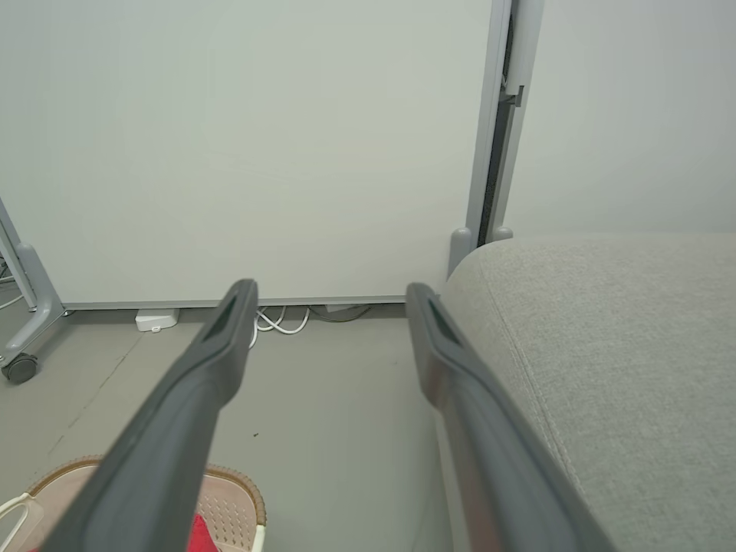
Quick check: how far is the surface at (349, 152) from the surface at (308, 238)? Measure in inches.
7.6in or so.
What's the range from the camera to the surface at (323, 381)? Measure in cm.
Depth: 73.2cm.
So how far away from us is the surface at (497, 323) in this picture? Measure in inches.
Around 14.5in.
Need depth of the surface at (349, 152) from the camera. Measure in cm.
Depth: 67.4cm.
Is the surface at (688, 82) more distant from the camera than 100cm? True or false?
False
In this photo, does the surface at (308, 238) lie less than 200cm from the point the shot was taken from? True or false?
True
